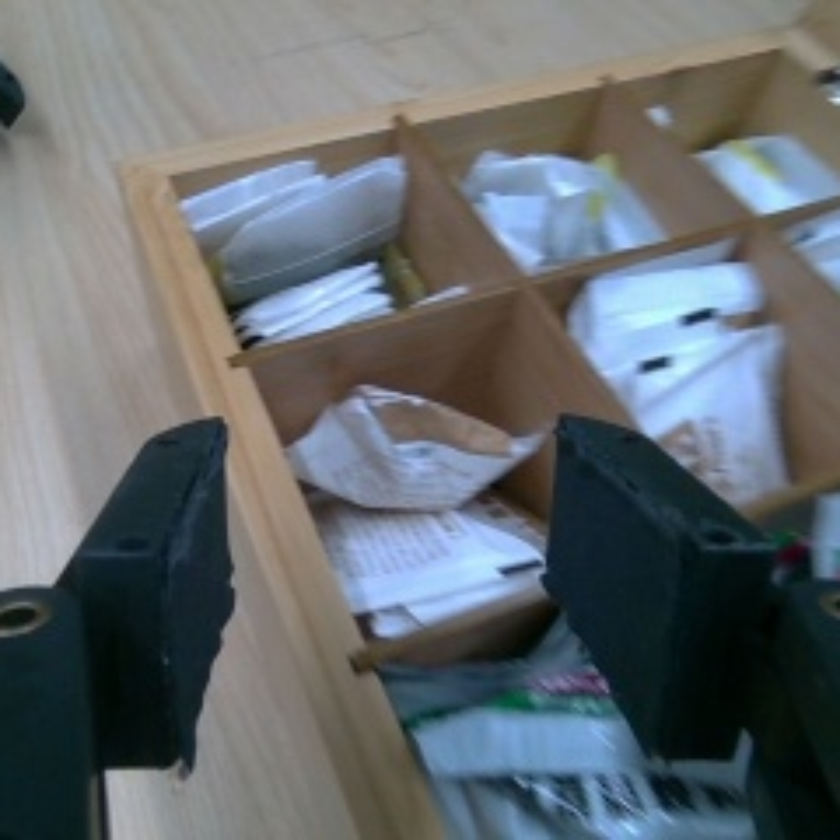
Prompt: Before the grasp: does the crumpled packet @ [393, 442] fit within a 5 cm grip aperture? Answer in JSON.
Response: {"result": true}

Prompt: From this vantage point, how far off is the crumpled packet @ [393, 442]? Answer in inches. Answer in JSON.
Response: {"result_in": 7.1}

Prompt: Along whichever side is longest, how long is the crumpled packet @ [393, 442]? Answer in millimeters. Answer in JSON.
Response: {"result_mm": 47}

